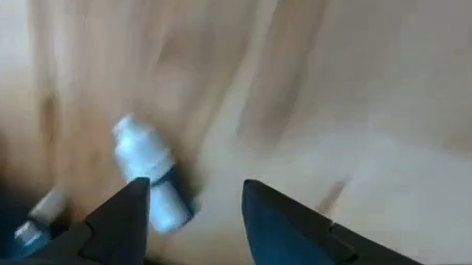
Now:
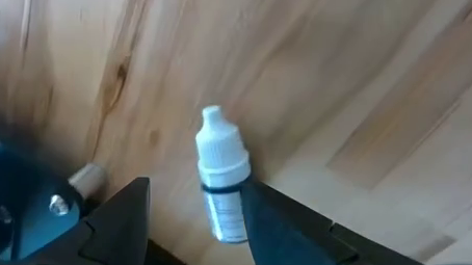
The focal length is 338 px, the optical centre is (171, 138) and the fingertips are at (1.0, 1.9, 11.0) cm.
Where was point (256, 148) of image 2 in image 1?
[174, 138]
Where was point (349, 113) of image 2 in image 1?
[235, 92]
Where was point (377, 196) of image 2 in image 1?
[281, 152]
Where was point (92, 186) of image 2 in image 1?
[57, 209]
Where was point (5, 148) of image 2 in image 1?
out of view
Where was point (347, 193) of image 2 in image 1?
[258, 155]
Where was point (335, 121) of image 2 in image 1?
[226, 100]
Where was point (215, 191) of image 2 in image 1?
[154, 185]
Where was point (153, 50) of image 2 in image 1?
[69, 83]
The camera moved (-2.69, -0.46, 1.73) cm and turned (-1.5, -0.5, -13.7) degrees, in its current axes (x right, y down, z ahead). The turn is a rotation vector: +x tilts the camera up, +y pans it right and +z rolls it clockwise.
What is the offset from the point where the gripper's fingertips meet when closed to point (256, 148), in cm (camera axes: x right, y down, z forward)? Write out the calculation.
Same point in image 1: (174, 138)
Lens distortion: small
Corrected for the turn = (174, 138) rotated by (1.5, 0.5, 13.7) degrees = (178, 130)
Shift in x = 178 - 256 = -78 px
Pixels from centre = 178 - 171 = 7 px
Depth = (focal length * move right - pixels from centre * move ahead) / shift = (338 * (-2.69) - 7 * 1.73) / (-78) = (-909.22 - 12.11) / (-78) = -921.33 / (-78) = 11.8 cm
Right of the camera = (x - centre x) * depth / focal length = (256 - 171) * 11.8 / 338 = 3.0 cm
Down from the camera = (y - centre y) * depth / focal length = (148 - 138) * 11.8 / 338 = 0.3 cm
Offset = (right, down, depth) - fingertips = (3.0, 0.3, 11.8) - (1.0, 1.9, 11.0) = (2.0, -1.6, 0.8) cm
Between the fingers? maybe
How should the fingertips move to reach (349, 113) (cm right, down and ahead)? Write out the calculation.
Same point in image 1: (235, 92)
Lens distortion: small
Corrected for the turn = (235, 92) rotated by (1.5, 0.5, 13.7) degrees = (248, 100)
Shift in x = 248 - 349 = -101 px
Pixels from centre = 248 - 171 = 77 px
Depth = (focal length * move right - pixels from centre * move ahead) / shift = (338 * (-2.69) - 77 * 1.73) / (-101) = (-909.22 - 133.21) / (-101) = -1042.43 / (-101) = 10.3 cm
Right of the camera = (x - centre x) * depth / focal length = (349 - 171) * 10.3 / 338 = 5.4 cm
Down from the camera = (y - centre y) * depth / focal length = (113 - 138) * 10.3 / 338 = -0.8 cm
Offset = (right, down, depth) - fingertips = (5.4, -0.8, 10.3) - (1.0, 1.9, 11.0) = (4.4, -2.7, -0.7) cm
Between the fingers? no
